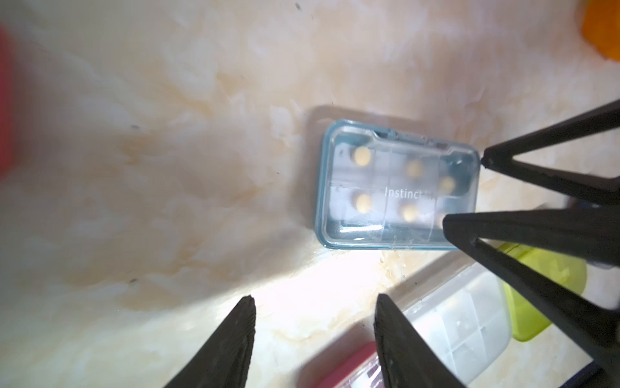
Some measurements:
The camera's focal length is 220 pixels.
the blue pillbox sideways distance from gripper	right: 0.057 meters
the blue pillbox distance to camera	0.143 meters
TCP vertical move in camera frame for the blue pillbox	up
